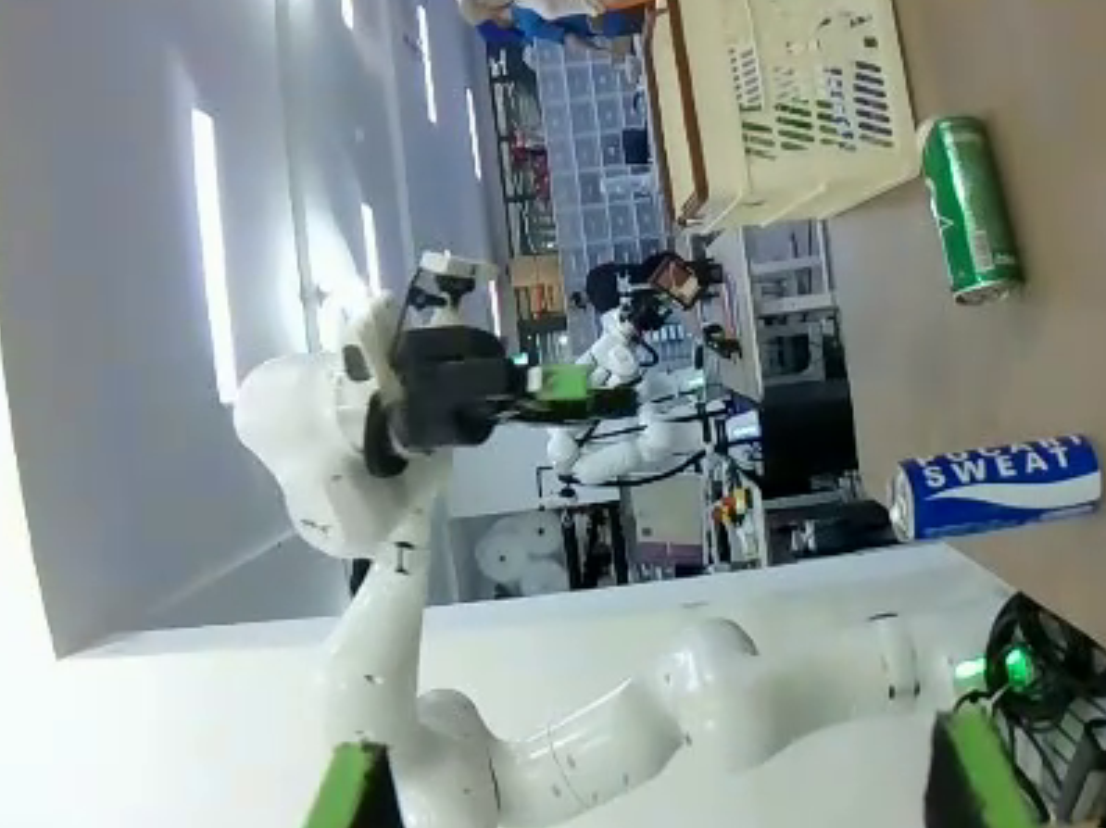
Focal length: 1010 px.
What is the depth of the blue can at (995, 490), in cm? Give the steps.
Physical size ≈ 4.6 cm
Opposite edges: (989, 449), (1001, 526)
Size in pixels = √((1001 - 989)² + (526 - 449)²) = 78 px
Distance from the camera = focal length · physical size / size in pixels = 1010 · 4.6 / 78 = 59.6 cm
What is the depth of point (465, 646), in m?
2.14
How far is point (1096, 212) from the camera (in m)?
0.50
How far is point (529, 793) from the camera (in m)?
0.97
